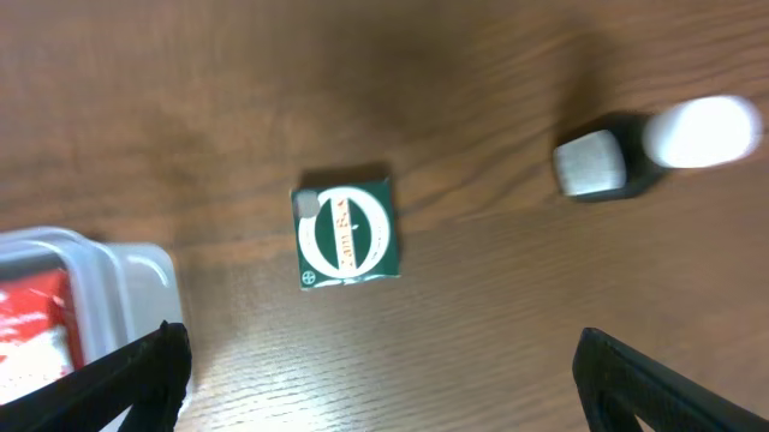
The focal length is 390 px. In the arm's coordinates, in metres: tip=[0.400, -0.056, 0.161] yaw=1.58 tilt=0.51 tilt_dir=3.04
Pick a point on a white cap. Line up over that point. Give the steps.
White cap: pixel (703, 133)
Where the gripper would land: (366, 285)
Gap right in the image: about 0.145 m
Gap up in the image: about 0.077 m
Image right, in the arm's axes = (cos(yaw), sin(yaw)) = (cos(1.58), sin(1.58)) = (-0.009, 1.000)
Image up, in the arm's axes = (-sin(yaw), cos(yaw)) = (-1.000, -0.009)
Move = gap right * image right + gap up * image up = 0.145 * (-0.009, 1.000) + 0.077 * (-1.000, -0.009) = (-0.078, 0.144) m
Target = tip + move = (0.400, -0.056) + (-0.078, 0.144) = (0.322, 0.088) m
Distance to move = sqrt((-0.078)^2 + 0.144^2) = 0.164 m
Already lined up (within 0.02 m)? 0.164 >= 0.02, so no
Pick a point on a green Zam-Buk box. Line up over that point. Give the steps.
Green Zam-Buk box: pixel (343, 214)
Where the gripper would land: (366, 285)
Gap right in the image: about -0.016 m
Gap up in the image: about 0.046 m
Image right, in the arm's axes = (cos(yaw), sin(yaw)) = (cos(1.58), sin(1.58)) = (-0.009, 1.000)
Image up, in the arm's axes = (-sin(yaw), cos(yaw)) = (-1.000, -0.009)
Move = gap right * image right + gap up * image up = -0.016 * (-0.009, 1.000) + 0.046 * (-1.000, -0.009) = (-0.046, -0.016) m
Target = tip + move = (0.400, -0.056) + (-0.046, -0.016) = (0.354, -0.072) m
Distance to move = sqrt((-0.046)^2 + (-0.016)^2) = 0.049 m
Already lined up (within 0.02 m)? 0.049 >= 0.02, so no
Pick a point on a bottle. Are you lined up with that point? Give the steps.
Bottle: pixel (618, 155)
Where the gripper would land: (366, 285)
Gap right in the image: about 0.136 m
Gap up in the image: about 0.077 m
Image right, in the arm's axes = (cos(yaw), sin(yaw)) = (cos(1.58), sin(1.58)) = (-0.009, 1.000)
Image up, in the arm's axes = (-sin(yaw), cos(yaw)) = (-1.000, -0.009)
Move = gap right * image right + gap up * image up = 0.136 * (-0.009, 1.000) + 0.077 * (-1.000, -0.009) = (-0.078, 0.135) m
Target = tip + move = (0.400, -0.056) + (-0.078, 0.135) = (0.322, 0.079) m
Distance to move = sqrt((-0.078)^2 + 0.135^2) = 0.156 m
Lined up (within 0.02 m)? 0.156 >= 0.02, so no
